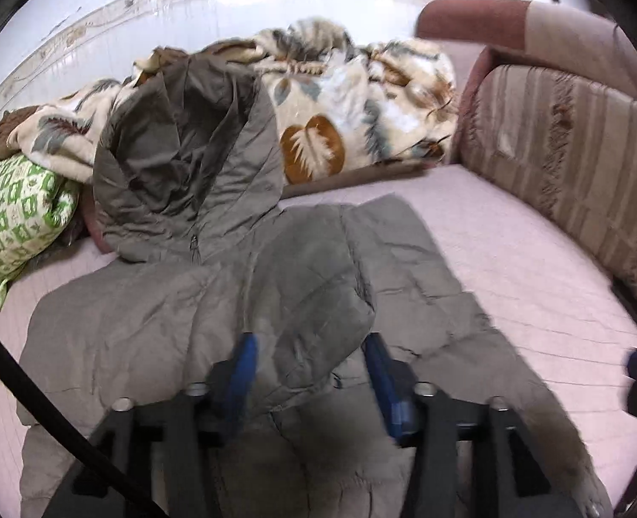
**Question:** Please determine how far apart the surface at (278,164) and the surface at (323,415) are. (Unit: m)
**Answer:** Approximately 0.309 m

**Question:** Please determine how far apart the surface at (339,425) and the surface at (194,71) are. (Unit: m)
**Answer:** Approximately 0.386 m

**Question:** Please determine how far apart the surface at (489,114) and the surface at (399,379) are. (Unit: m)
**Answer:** Approximately 0.652 m

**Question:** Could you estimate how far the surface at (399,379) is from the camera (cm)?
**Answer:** Approximately 7.9 cm

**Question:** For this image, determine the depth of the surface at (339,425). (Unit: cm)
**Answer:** Approximately 14.5 cm

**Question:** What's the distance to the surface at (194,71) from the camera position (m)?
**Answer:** Approximately 0.232 m

